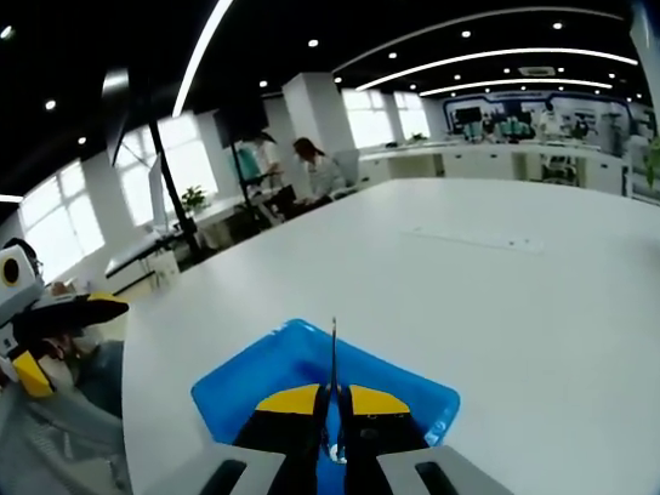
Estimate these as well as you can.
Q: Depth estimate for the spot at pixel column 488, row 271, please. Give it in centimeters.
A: 30.6
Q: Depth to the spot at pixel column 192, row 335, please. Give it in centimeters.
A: 33.6
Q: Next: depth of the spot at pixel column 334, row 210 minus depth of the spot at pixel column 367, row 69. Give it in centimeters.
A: -320.6
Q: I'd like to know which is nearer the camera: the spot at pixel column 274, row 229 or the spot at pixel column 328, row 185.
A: spot at pixel column 274, row 229
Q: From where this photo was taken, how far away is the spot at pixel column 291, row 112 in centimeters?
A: 392.0
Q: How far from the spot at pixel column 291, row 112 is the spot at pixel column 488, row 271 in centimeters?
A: 440.2
